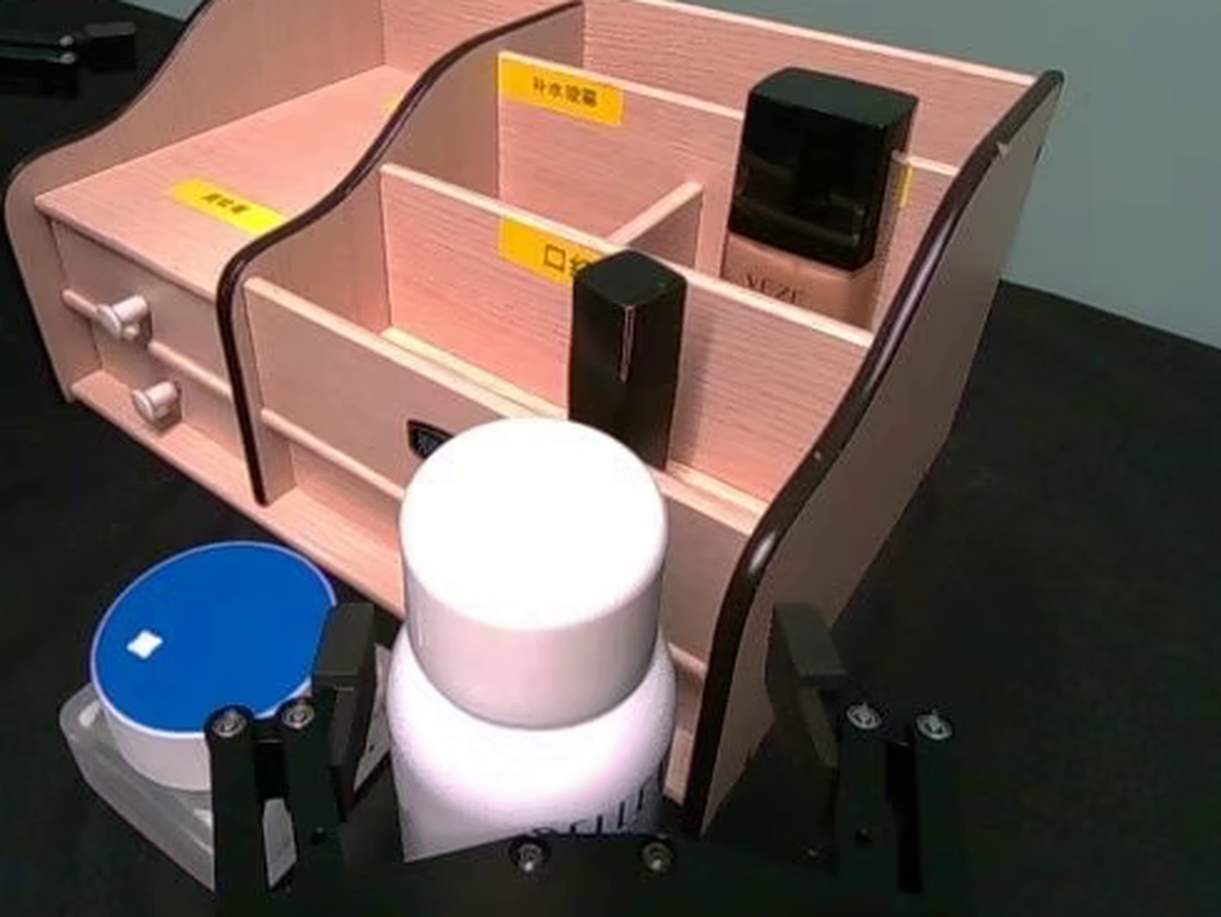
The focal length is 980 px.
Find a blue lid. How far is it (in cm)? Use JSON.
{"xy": [215, 629], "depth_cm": 21.9}
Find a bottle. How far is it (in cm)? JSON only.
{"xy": [823, 135], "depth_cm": 23.7}
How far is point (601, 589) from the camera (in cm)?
11.9
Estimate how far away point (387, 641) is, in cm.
28.5
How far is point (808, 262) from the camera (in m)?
0.255
